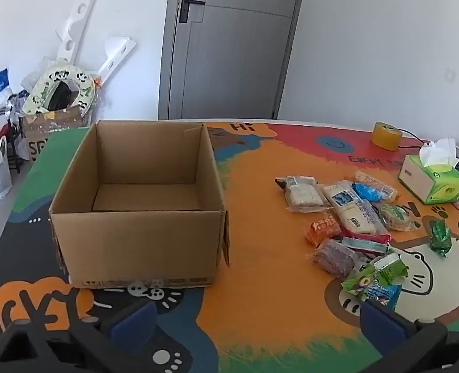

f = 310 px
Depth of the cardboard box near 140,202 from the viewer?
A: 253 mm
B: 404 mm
B
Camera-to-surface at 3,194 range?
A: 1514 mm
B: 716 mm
A
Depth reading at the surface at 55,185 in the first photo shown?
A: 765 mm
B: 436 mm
B
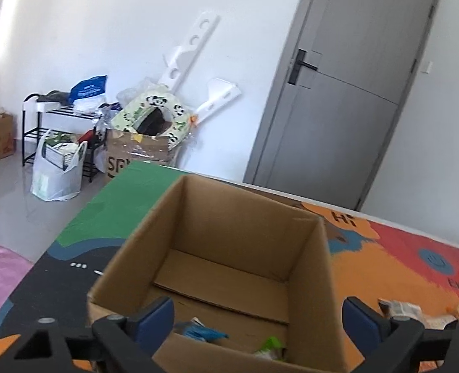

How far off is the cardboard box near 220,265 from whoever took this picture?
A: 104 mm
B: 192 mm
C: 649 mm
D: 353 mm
D
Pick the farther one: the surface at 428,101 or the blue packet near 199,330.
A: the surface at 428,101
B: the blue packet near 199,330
A
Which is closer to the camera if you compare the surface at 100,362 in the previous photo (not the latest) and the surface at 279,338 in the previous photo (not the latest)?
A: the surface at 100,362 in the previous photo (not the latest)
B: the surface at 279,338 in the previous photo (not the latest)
A
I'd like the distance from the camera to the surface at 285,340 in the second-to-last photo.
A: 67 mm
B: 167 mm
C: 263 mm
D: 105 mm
C
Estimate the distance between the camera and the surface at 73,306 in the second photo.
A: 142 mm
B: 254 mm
B
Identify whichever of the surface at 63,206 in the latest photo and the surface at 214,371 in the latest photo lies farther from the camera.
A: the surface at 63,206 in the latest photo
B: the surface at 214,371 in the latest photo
A
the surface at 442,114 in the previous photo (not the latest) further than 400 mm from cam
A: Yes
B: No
A
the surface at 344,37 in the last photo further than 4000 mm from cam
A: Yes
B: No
B
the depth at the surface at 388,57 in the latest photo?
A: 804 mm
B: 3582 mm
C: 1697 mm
C
